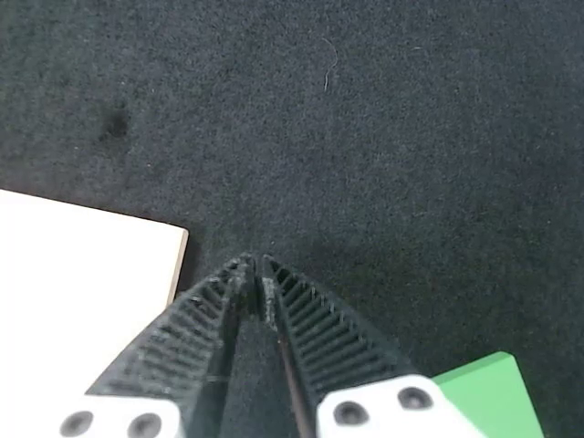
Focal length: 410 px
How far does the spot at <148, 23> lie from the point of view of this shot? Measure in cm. Around 16.1cm
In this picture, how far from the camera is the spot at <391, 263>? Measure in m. Around 0.155m
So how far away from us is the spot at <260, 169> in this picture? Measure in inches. Around 6.2in
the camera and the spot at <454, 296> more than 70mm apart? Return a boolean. True
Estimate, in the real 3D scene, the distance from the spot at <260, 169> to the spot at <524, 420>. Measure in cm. Around 12.6cm
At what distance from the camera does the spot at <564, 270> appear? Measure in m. Around 0.159m
